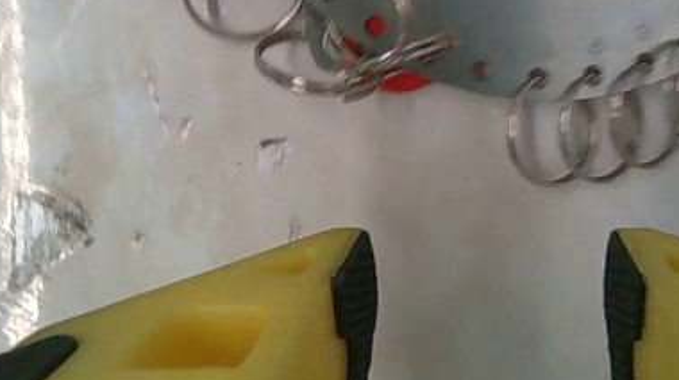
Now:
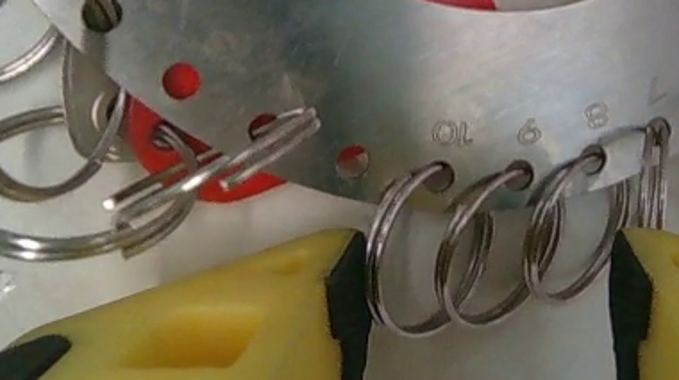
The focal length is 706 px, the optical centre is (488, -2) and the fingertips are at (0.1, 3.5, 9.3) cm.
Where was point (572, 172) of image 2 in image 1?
[632, 72]
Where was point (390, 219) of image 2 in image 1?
[514, 106]
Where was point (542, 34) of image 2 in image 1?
out of view
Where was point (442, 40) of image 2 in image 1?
out of view
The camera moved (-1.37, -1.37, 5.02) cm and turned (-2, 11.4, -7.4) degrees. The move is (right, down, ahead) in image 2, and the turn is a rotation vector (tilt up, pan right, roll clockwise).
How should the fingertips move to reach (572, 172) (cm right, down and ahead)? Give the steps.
Match in image 1: (632, 72)
Lens distortion: small
With the camera's turn undone = (632, 72) rotated by (2, -11.4, 7.4) degrees = (481, 55)
Shift in y = 55 - 172 = -117 px
Pixels from centre = 55 - (-2) = 57 px
Depth = (focal length × move down - pixels from centre × move ahead) / shift = (706 × (-1.37) - 57 × 5.02) / (-117) = (-967.22 - 286.14) / (-117) = -1253.36 / (-117) = 10.7 cm
Right of the camera = (x - centre x) × depth / focal length = (572 - 488) × 10.7 / 706 = 1.3 cm
Down from the camera = (y - centre y) × depth / focal length = (172 - (-2)) × 10.7 / 706 = 2.6 cm
Offset = (right, down, depth) - fingertips = (1.3, 2.6, 10.7) - (0.1, 3.5, 9.3) = (1.2, -0.9, 1.4) cm
Would the fingertips close on that exact spot? no
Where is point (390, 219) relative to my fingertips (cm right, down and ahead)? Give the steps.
Match in image 1: (514, 106)
Lens distortion: small
With the camera's turn undone = (514, 106) rotated by (2, -11.4, 7.4) degrees = (360, 76)
Shift in y = 76 - 219 = -143 px
Pixels from centre = 76 - (-2) = 78 px
Depth = (focal length × move down - pixels from centre × move ahead) / shift = (706 × (-1.37) - 78 × 5.02) / (-143) = (-967.22 - 391.56) / (-143) = -1358.78 / (-143) = 9.5 cm
Right of the camera = (x - centre x) × depth / focal length = (390 - 488) × 9.5 / 706 = -1.3 cm
Down from the camera = (y - centre y) × depth / focal length = (219 - (-2)) × 9.5 / 706 = 3.0 cm
Offset = (right, down, depth) - fingertips = (-1.3, 3.0, 9.5) - (0.1, 3.5, 9.3) = (-1.4, -0.5, 0.2) cm
Would the fingertips close on that exact spot? yes
